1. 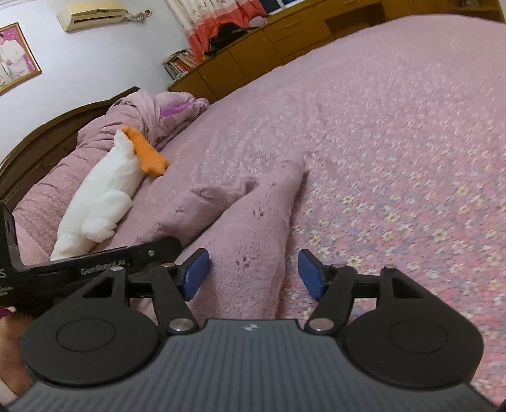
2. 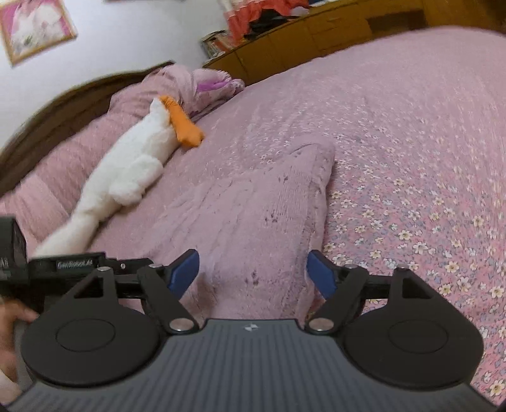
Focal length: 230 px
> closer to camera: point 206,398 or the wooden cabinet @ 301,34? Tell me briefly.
Point 206,398, I think.
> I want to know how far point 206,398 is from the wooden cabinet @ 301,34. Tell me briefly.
Roughly 231.9 centimetres.
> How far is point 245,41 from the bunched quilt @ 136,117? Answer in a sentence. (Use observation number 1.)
It's about 140.3 centimetres.
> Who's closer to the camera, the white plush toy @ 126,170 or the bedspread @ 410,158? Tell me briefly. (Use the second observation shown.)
Going with the bedspread.
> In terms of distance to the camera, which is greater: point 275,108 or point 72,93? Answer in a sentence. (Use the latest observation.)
Point 72,93 is further away.
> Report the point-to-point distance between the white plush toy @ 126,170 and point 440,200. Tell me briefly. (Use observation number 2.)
roughly 72.5 centimetres
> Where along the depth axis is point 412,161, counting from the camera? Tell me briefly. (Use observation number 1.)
19.4 centimetres from the camera.
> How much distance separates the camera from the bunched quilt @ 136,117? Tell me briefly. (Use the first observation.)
Looks like 102.9 centimetres.
